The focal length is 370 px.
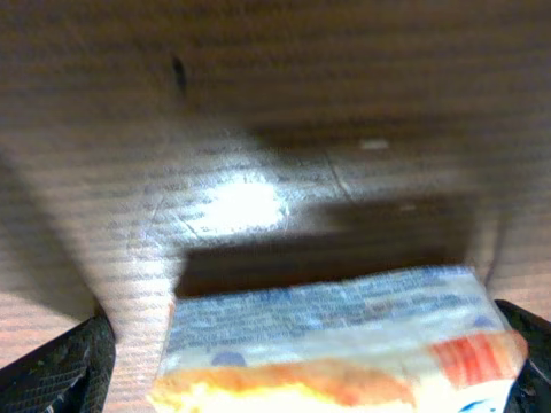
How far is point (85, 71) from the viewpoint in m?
0.063

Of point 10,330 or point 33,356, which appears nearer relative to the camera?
point 33,356

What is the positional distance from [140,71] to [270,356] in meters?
0.059

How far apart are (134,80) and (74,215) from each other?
0.032 meters

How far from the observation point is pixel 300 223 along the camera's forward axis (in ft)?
0.269

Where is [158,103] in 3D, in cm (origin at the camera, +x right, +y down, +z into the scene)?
(-2.0, -1.8, 6.6)

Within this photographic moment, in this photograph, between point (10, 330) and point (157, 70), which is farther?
point (10, 330)

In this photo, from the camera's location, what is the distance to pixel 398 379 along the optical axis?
0.070 metres

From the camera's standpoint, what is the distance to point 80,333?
8.3cm

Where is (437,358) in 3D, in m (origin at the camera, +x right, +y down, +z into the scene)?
(0.032, 0.030, 0.072)

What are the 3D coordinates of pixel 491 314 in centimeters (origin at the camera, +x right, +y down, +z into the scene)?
(4.7, 2.4, 7.9)

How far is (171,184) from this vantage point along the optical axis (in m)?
0.075

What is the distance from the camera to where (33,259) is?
84 mm

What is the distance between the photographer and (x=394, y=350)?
7.4 centimetres

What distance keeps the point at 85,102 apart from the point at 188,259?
39mm

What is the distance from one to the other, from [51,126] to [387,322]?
0.076 metres

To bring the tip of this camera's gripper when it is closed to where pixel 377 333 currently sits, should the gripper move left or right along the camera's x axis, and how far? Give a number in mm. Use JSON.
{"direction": "right", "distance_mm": 18}

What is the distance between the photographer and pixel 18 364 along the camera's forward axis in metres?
0.070

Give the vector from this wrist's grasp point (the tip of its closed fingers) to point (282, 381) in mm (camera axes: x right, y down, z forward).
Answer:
(-2, -1, -23)

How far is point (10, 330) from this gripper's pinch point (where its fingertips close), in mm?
70

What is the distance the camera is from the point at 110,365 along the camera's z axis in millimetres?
96

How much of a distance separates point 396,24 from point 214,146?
3.8cm

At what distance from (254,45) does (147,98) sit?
0.82 inches
